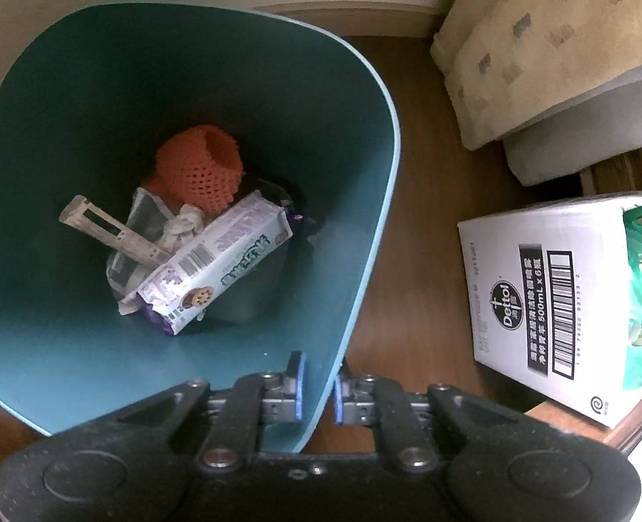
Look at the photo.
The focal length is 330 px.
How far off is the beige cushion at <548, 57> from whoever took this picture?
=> ~6.7 inches
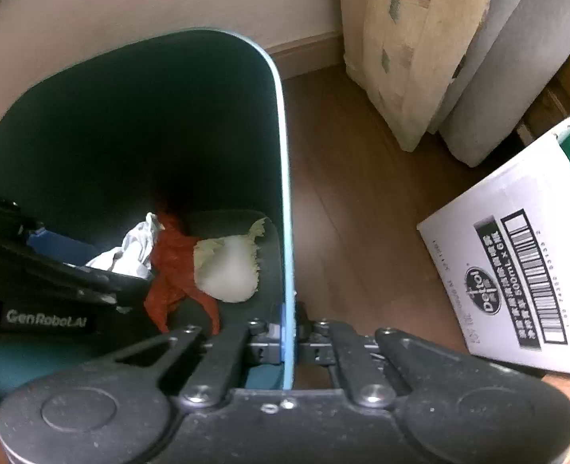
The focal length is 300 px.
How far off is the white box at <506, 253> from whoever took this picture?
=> ~7.2 inches
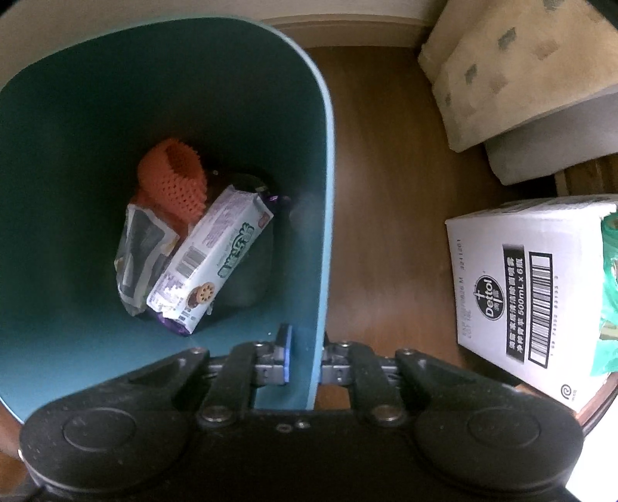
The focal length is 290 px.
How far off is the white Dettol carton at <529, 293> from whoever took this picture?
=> ~8.1 inches
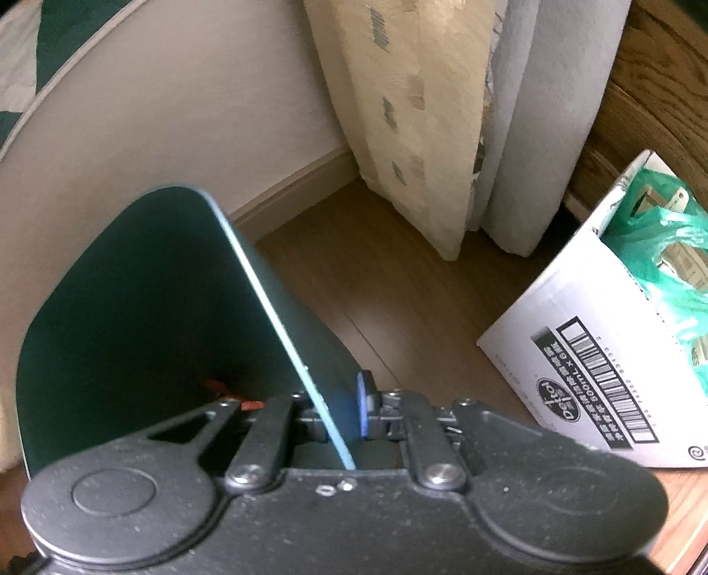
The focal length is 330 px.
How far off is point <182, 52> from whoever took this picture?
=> ~6.7 inches
